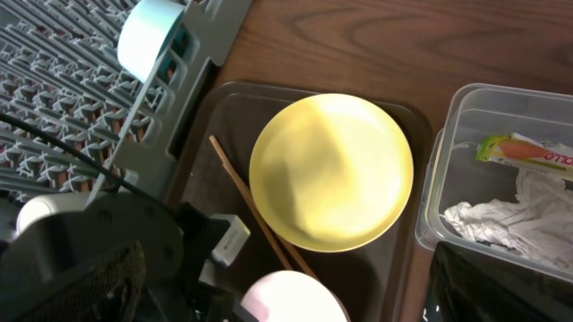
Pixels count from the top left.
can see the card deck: no
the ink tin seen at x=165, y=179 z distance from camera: not in this picture
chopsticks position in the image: x=255, y=215
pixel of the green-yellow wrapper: x=528, y=155
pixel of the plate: x=331, y=170
